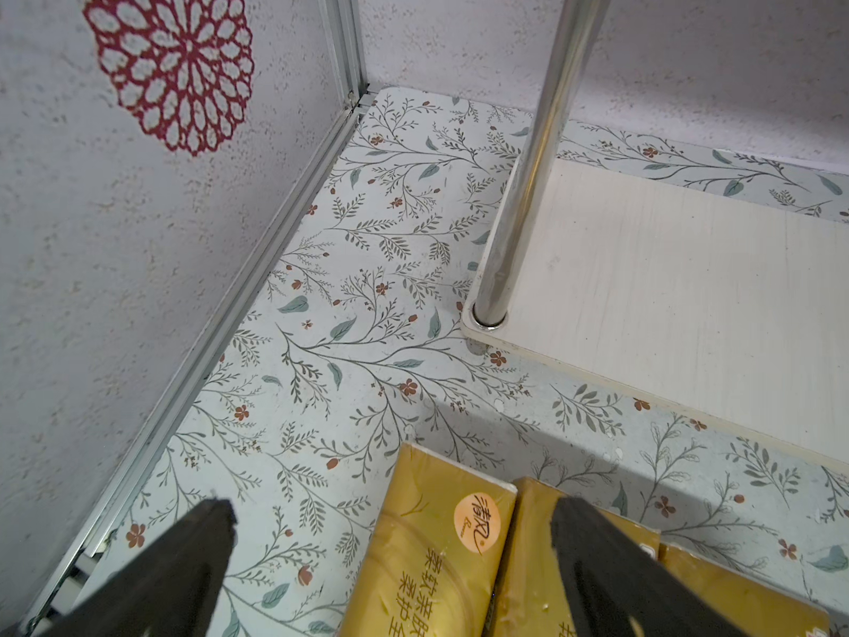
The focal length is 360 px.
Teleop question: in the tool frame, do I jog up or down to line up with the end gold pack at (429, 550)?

You'd move down.

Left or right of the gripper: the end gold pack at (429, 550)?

Right, as far as I can tell.

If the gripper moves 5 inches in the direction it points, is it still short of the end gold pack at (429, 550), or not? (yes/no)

No

